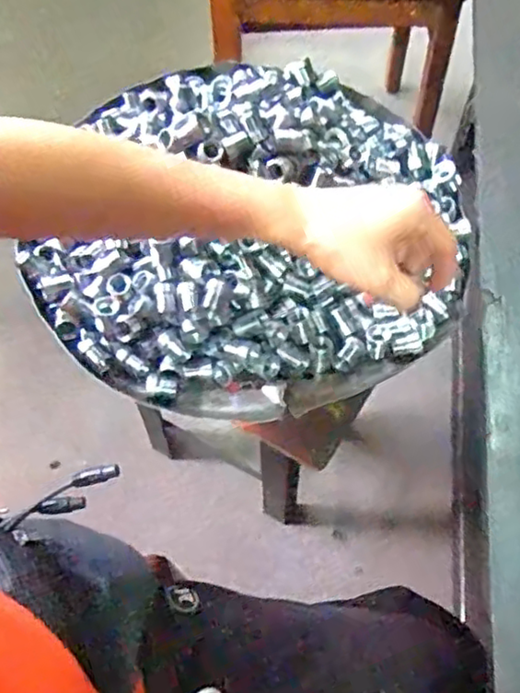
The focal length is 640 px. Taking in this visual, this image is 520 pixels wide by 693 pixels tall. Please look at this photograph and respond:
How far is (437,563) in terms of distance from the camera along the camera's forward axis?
0.963 meters

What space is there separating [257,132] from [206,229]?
0.621 ft

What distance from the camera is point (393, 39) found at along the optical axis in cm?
142.5

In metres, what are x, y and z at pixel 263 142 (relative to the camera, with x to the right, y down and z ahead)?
(0.003, -0.167, 0.536)

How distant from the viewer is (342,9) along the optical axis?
3.579 feet

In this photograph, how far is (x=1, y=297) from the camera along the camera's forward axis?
1.075 meters

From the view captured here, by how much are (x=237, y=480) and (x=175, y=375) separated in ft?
1.833

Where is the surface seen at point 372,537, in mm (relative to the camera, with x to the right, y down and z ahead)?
(179, 305, 1013)

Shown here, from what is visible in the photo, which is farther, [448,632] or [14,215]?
[448,632]

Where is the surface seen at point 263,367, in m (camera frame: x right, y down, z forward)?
(0.003, 0.017, 0.501)

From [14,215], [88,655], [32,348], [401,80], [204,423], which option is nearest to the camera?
[14,215]

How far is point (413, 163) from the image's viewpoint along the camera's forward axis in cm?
59.2

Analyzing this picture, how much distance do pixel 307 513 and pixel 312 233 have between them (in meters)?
0.740

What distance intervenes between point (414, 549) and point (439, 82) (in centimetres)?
75.7

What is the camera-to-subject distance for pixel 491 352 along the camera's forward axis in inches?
19.22

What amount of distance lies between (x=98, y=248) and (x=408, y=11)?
76.2cm

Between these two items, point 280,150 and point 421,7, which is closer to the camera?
point 280,150

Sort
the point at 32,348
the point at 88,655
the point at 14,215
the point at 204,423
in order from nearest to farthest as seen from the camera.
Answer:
1. the point at 14,215
2. the point at 88,655
3. the point at 204,423
4. the point at 32,348

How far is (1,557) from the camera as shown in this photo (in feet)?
1.466

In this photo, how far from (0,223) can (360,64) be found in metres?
1.244

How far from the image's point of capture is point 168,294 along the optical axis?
487 mm

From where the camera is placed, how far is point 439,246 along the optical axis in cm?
41.9

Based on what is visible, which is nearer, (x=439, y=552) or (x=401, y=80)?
(x=439, y=552)
